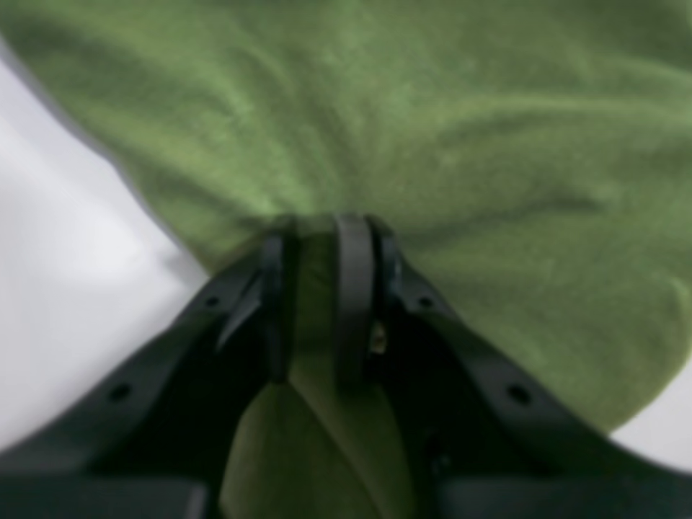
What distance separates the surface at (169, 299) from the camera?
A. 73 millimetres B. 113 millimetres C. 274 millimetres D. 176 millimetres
B. 113 millimetres
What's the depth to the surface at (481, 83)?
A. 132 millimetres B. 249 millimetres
A. 132 millimetres
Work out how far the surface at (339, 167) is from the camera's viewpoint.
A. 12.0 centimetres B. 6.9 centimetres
A. 12.0 centimetres
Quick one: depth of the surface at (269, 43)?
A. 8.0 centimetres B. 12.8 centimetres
B. 12.8 centimetres
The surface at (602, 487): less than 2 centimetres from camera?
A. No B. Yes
A. No
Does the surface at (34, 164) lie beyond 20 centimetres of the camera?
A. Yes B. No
B. No
